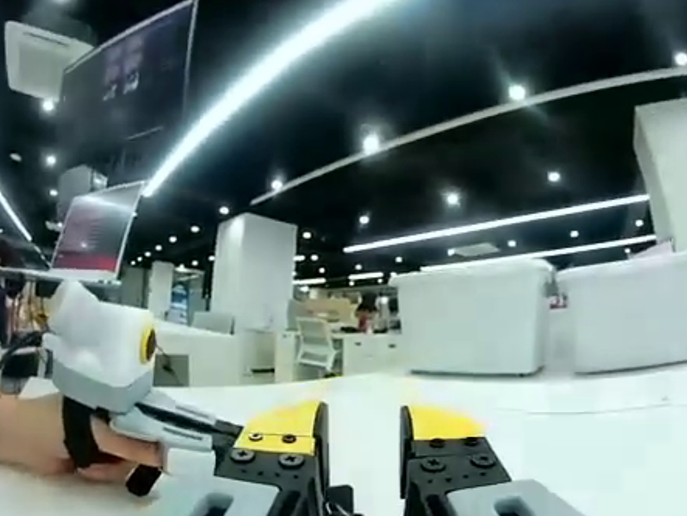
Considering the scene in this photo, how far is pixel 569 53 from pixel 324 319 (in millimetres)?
3491

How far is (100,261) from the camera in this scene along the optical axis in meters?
0.579

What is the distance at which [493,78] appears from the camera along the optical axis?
232.3cm

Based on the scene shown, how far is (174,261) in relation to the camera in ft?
17.267

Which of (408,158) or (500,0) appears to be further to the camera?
(408,158)

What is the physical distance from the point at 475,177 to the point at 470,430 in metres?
4.387

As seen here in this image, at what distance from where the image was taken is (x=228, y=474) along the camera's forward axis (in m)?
0.062

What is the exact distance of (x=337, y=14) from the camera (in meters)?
1.571

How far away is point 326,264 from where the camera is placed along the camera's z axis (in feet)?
17.599

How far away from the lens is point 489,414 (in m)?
0.396

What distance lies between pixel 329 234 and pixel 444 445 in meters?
5.321

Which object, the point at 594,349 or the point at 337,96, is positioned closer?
the point at 594,349

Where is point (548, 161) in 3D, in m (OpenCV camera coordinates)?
(2.511, -1.179, 3.355)

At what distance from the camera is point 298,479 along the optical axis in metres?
0.064

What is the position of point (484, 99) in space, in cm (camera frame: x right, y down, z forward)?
(130.0, -147.8, 260.3)

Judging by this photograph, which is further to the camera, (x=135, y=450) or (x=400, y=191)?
(x=400, y=191)

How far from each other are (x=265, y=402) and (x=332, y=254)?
4857 mm

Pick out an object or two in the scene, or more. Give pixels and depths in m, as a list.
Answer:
- laptop [98, 233]: 0.617 m
